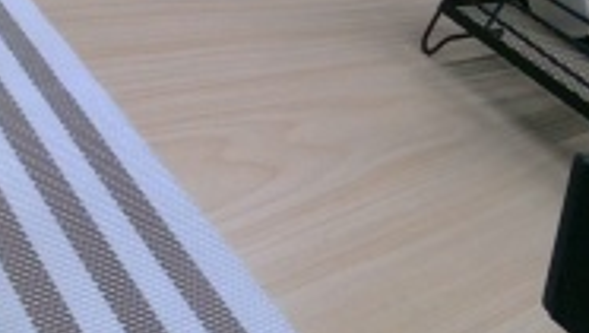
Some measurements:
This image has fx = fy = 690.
Range to the striped placemat at (93, 287) in mm? Use a full sentence. Answer: Seen from the camera, the striped placemat at (93, 287) lies at a depth of 193 mm.
Say the depth of point (245, 125). [mm] Use a full sentence. Answer: Point (245, 125) appears at a camera distance of 283 mm.
How far is point (71, 283) from me, looking through this camera in mm? Use a full sentence. Answer: The scene depth at point (71, 283) is 191 mm.
Tell me if point (83, 223) is beyond 500 mm from the camera. Return a boolean. Answer: False
In this picture, how far from the camera is point (451, 58) in mm? Use a full sentence. Answer: Looking through the camera, point (451, 58) is about 409 mm away.
Of point (489, 103) and point (229, 252), which is a longer way from the camera? Use a full sentence. Answer: Between point (489, 103) and point (229, 252), the more distant from the lens is point (489, 103).
